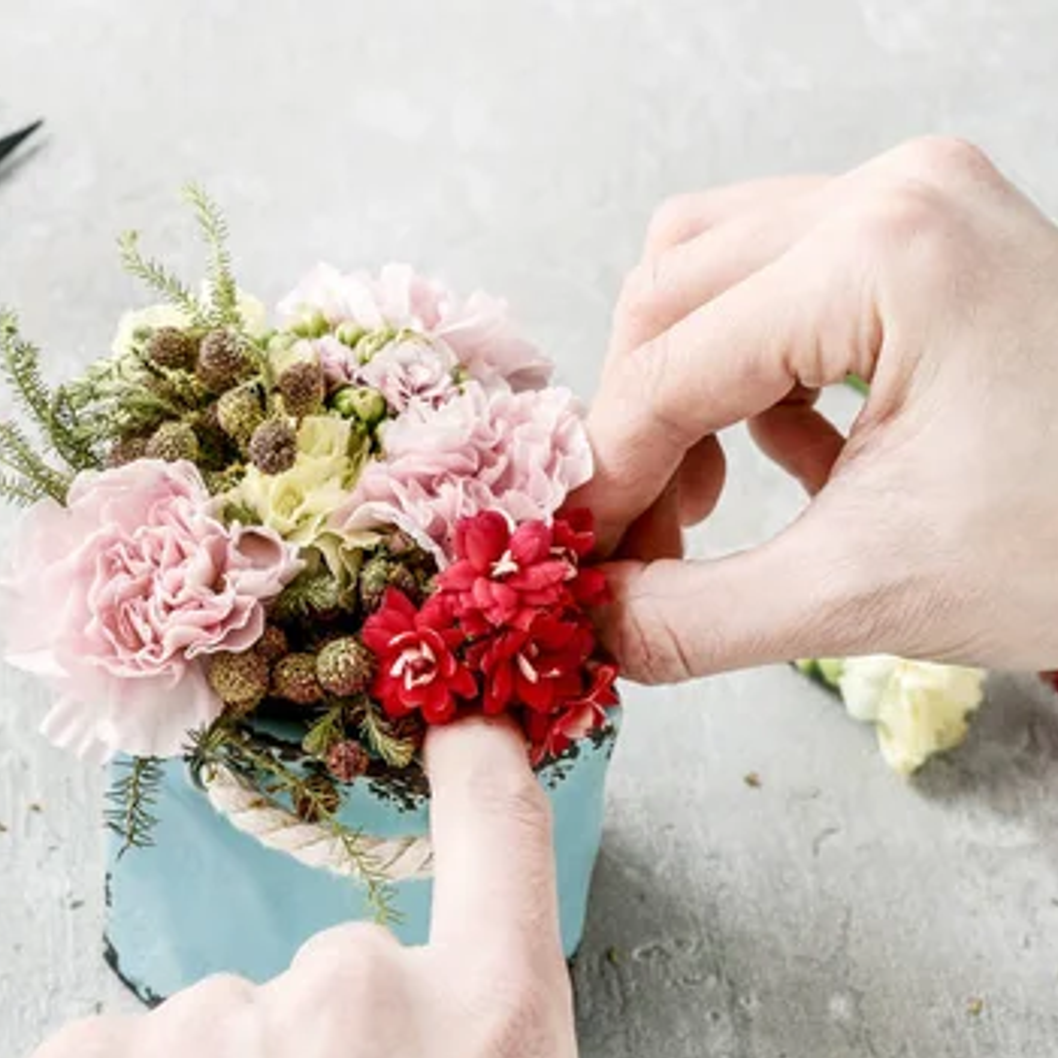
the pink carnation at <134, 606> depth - 65 centimeters.
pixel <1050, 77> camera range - 104 centimeters.
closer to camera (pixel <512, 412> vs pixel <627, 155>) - Pixel <512, 412>.
